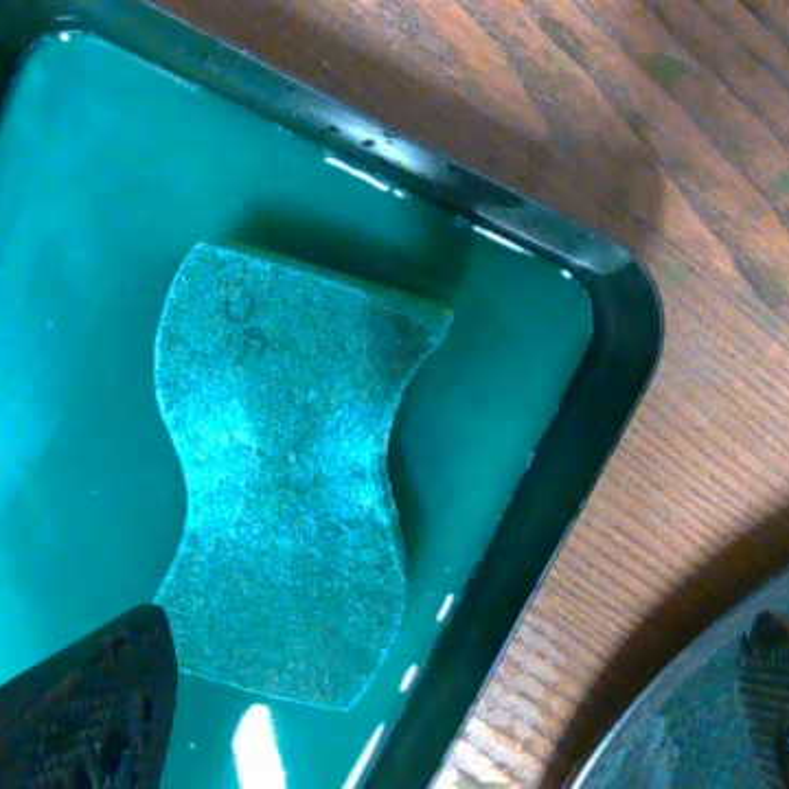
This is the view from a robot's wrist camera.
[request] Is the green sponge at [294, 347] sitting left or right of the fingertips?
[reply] Pretty sure it's left.
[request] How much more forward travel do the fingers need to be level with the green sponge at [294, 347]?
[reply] Roughly 9.3 cm.
